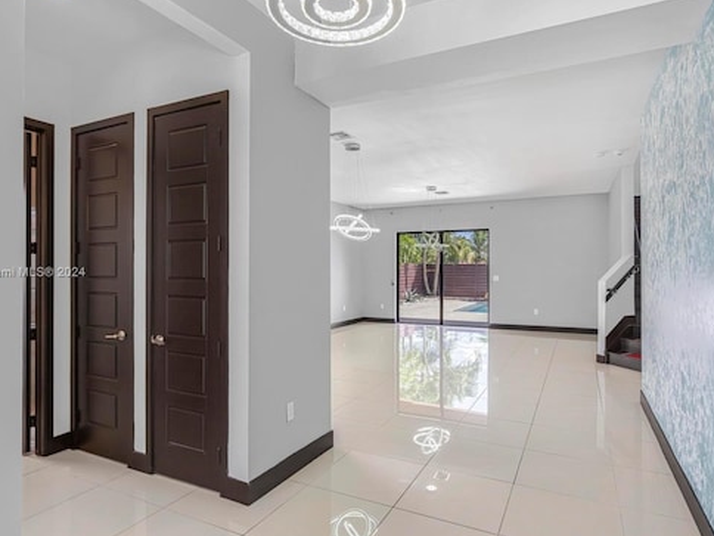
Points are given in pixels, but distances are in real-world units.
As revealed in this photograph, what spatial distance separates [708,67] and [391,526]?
2.92 metres

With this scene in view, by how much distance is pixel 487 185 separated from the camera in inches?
315

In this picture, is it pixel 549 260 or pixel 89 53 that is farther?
pixel 549 260

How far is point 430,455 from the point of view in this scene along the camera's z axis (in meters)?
3.22

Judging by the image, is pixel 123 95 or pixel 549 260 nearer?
pixel 123 95

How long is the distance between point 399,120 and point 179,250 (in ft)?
9.26

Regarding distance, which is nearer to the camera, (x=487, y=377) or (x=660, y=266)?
(x=660, y=266)

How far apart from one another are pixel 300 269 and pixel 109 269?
140 cm

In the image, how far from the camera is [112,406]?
316 cm

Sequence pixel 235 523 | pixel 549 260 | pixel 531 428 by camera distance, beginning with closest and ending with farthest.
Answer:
pixel 235 523, pixel 531 428, pixel 549 260

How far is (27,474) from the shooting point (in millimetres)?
2971

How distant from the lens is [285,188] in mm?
2897

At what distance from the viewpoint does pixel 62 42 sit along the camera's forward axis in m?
2.93

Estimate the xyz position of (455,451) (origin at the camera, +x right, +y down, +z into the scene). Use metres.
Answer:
(0.77, 1.42, 3.29)

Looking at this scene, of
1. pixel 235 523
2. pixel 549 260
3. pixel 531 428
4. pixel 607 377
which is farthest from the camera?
pixel 549 260

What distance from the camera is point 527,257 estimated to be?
9.39 meters

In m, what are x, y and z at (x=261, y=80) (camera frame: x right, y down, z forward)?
(-0.58, -1.16, 2.69)

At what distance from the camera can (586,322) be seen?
29.1 feet

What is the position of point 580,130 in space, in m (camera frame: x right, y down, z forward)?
(2.60, -1.59, 4.93)

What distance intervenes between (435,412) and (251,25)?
3.58 metres

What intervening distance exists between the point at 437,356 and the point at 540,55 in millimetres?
5098

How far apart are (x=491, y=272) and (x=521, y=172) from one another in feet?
10.7

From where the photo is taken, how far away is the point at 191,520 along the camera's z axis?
241 cm
